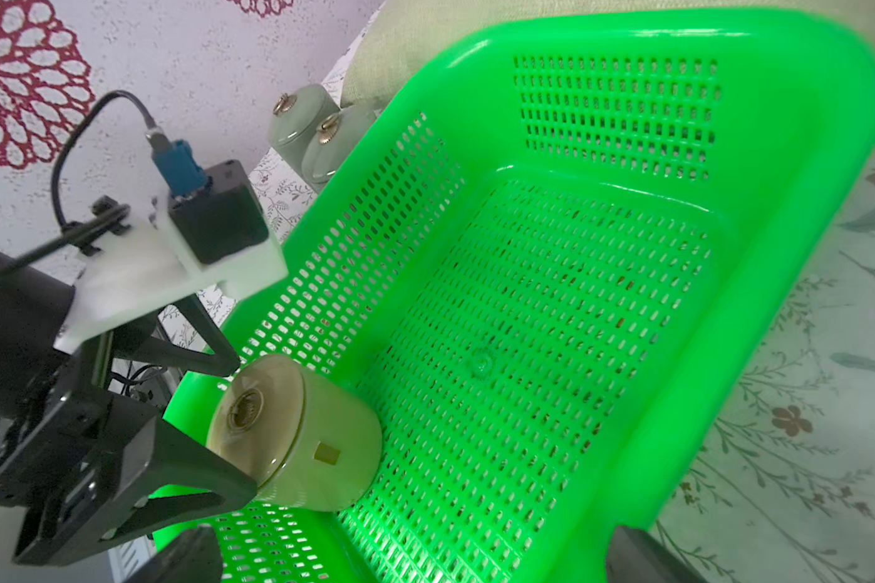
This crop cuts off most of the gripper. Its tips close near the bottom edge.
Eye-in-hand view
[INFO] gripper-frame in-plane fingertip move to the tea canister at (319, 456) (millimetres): 56 to the left / 91 down
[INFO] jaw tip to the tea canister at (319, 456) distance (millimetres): 163
